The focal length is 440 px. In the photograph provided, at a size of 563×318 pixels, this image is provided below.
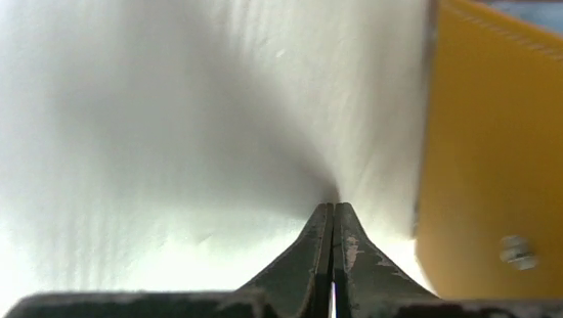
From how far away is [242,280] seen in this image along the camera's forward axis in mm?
152

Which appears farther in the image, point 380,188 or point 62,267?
point 380,188

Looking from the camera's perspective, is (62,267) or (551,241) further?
(62,267)

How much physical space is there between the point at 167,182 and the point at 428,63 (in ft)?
0.274

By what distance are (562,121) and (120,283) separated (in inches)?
4.89

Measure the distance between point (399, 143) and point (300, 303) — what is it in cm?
8.8

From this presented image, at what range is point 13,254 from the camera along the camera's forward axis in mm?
120

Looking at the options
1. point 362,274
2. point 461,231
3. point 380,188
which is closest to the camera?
point 362,274

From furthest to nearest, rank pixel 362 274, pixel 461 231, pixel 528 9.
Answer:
1. pixel 461 231
2. pixel 528 9
3. pixel 362 274

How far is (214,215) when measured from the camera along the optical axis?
0.440 feet

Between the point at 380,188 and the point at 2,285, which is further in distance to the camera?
the point at 380,188

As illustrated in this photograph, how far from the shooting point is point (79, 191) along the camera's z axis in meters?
0.117

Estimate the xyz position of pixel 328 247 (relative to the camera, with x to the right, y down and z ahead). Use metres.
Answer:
(0.011, 0.020, 0.101)

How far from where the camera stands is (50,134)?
0.107 m

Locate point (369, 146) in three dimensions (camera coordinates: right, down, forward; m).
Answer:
(0.028, -0.004, 0.140)

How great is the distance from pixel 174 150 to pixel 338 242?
0.049 meters

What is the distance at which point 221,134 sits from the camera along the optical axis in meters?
0.121

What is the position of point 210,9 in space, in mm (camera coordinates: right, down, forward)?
(-16, -34, 103)

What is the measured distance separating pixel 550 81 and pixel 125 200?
0.106 meters

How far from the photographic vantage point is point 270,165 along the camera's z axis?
0.432 ft

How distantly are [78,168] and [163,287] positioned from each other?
0.161 feet

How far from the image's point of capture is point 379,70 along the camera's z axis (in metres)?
0.127

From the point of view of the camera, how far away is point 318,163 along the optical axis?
137 millimetres
